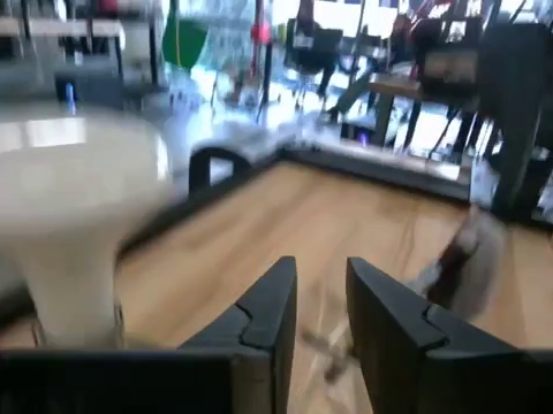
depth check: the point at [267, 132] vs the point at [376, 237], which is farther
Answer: the point at [267, 132]
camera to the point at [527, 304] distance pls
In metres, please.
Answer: approximately 0.34 meters
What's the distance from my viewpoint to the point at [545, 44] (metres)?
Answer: approximately 0.16 meters
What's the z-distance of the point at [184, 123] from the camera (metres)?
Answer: approximately 3.74 meters
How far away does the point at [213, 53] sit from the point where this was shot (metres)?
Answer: approximately 4.19 meters
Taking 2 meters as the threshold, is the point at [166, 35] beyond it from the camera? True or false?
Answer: true
